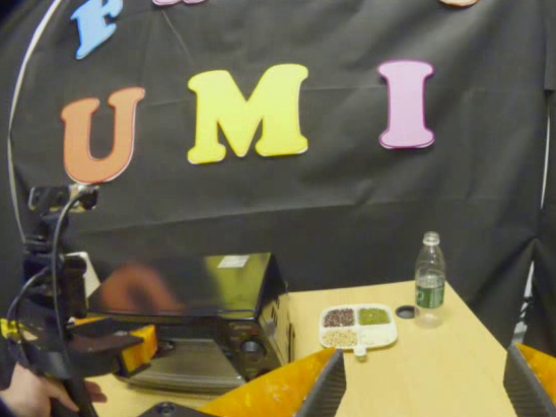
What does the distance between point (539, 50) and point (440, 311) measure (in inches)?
38.83

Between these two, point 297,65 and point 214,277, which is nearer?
point 214,277

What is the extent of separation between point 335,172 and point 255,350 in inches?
24.29

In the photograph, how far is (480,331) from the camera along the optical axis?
491 millimetres

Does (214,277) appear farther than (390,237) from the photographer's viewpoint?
No

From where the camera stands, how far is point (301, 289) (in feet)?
3.13

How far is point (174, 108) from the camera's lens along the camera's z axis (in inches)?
36.21

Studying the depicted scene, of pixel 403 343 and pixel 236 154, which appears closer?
pixel 403 343

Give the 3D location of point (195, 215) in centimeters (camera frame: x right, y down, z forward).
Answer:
(-25.7, 2.0, 96.6)

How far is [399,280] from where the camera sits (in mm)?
908

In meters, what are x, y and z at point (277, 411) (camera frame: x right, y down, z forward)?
(-0.009, 0.077, 0.093)

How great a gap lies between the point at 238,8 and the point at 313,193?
72.2 centimetres

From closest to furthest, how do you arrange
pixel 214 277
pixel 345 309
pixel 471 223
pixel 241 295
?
pixel 241 295
pixel 214 277
pixel 345 309
pixel 471 223

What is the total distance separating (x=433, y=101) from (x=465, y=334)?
28.78 inches

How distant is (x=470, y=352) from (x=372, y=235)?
50.6cm

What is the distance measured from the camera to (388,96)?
847 millimetres

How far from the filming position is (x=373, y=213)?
89.5cm

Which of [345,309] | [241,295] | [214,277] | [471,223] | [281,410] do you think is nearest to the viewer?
[281,410]

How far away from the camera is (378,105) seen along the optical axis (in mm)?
854

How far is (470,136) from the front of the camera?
819mm

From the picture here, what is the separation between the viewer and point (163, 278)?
575mm

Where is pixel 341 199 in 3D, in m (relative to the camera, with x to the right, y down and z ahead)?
(0.179, -0.029, 0.904)

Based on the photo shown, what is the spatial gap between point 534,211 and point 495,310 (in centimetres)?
43.9
